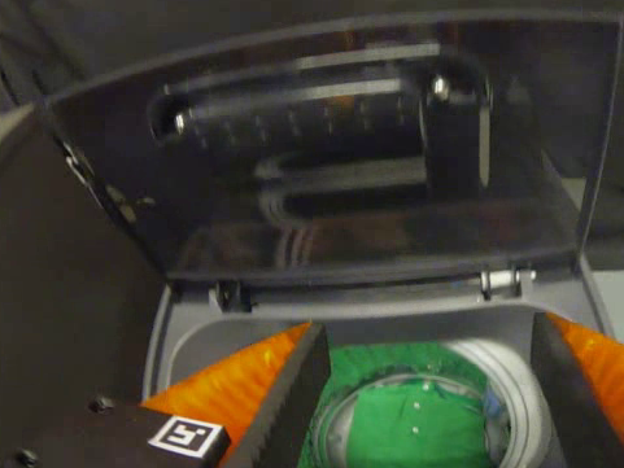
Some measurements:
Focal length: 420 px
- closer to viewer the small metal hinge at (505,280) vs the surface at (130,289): small metal hinge at (505,280)
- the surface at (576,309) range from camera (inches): 10.9
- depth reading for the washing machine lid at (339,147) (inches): 9.8
